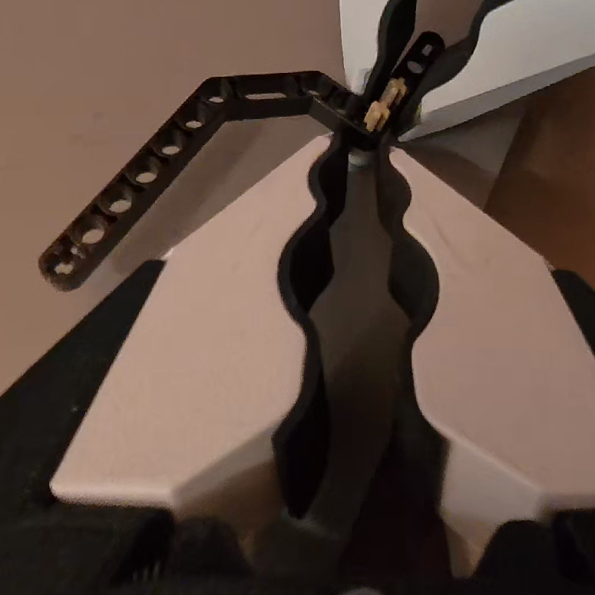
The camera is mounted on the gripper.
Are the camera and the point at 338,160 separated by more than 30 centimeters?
No.
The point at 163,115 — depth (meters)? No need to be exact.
0.15 meters.
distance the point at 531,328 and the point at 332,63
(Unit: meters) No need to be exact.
0.11 meters.
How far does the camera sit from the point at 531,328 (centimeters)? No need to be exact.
8 centimeters.
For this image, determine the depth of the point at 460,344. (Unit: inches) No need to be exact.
3 inches.
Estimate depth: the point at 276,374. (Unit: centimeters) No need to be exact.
8 centimeters.
